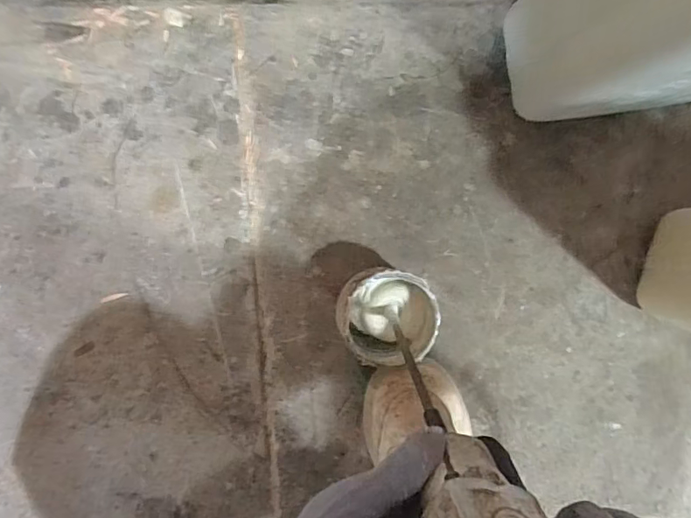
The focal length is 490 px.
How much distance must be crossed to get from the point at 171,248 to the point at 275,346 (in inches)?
5.09

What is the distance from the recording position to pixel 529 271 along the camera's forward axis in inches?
18.78

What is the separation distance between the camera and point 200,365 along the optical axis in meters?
0.44

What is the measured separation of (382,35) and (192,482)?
1.457ft

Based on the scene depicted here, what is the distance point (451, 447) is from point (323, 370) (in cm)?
20.7

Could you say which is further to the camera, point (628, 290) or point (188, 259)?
point (628, 290)

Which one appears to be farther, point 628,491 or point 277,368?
point 628,491

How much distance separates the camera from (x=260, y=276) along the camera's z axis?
0.44 metres

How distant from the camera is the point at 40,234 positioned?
417 mm

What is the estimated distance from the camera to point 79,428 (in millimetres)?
427

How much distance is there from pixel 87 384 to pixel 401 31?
425mm

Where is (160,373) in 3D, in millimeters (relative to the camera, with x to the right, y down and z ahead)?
(-165, 102, 434)

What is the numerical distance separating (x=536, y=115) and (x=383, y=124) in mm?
135

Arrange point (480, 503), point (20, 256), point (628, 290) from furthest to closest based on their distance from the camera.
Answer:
point (628, 290), point (20, 256), point (480, 503)

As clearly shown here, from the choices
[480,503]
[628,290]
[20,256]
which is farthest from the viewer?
[628,290]

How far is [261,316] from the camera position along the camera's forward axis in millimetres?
446

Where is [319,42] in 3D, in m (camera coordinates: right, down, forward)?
(-0.023, -0.196, 0.440)

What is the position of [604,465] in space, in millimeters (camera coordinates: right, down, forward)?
(266, 212, 498)

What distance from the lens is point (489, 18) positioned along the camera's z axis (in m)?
0.46

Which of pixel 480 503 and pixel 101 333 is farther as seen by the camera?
pixel 101 333

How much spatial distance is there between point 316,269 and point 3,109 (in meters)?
0.30

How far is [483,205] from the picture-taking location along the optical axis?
18.37 inches

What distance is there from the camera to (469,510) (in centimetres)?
21.5
